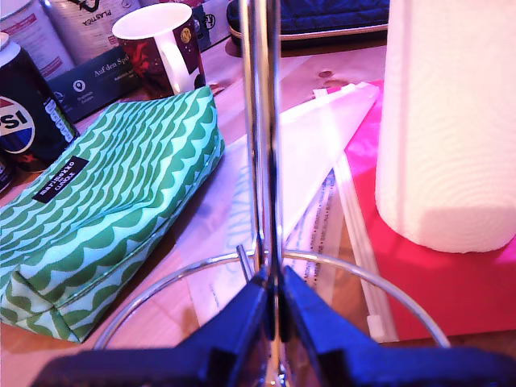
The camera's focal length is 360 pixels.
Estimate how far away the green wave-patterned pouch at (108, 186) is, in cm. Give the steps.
Actual span ≈ 20.6 cm
Edge pixels: (5, 323), (180, 93)
Span in pixels = sqrt((180 - 5)^2 + (323 - 93)^2) = 289 px
Distance from the camera = focal length * actual span / span in pixels = 360 * 20.6 / 289 = 25.7 cm
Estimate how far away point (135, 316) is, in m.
0.23
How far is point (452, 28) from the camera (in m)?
0.14
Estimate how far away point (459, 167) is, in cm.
17.8
